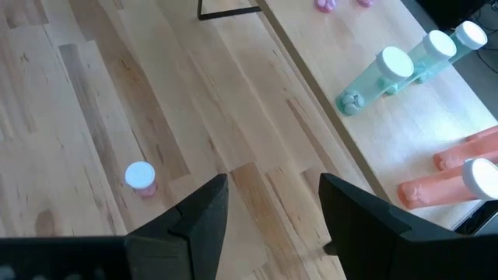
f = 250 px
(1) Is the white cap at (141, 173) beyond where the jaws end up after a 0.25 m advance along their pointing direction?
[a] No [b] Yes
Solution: a
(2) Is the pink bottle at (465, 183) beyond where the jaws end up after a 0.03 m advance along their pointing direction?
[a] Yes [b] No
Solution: a
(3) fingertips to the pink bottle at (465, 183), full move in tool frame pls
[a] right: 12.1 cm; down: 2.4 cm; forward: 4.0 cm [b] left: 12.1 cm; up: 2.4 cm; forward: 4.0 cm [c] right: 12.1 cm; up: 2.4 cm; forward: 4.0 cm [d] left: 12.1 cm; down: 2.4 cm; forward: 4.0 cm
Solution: a
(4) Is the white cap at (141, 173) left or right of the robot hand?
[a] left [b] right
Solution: a
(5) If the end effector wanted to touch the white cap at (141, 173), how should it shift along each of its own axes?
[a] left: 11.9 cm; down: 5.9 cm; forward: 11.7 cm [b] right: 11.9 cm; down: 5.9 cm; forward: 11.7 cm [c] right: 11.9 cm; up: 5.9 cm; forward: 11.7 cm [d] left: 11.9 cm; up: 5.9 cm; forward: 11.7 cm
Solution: a
